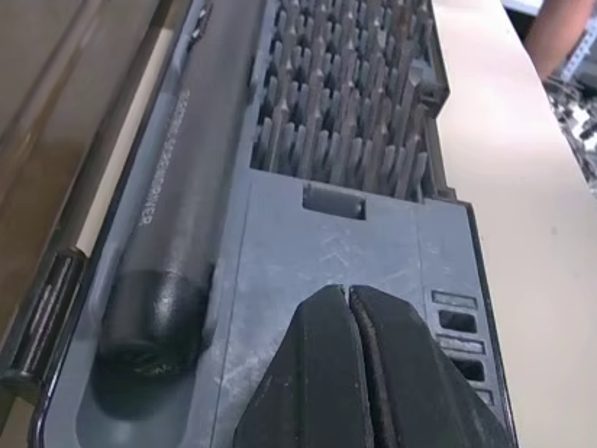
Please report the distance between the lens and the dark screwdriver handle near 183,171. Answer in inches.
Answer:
around 4.4in
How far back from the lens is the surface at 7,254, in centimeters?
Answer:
around 10.7cm
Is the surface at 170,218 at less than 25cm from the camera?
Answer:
yes
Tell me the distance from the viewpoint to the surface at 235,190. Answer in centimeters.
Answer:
around 12.2cm
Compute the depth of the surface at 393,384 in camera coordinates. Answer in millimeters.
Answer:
around 65mm
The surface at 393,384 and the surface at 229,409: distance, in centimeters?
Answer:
around 3.5cm
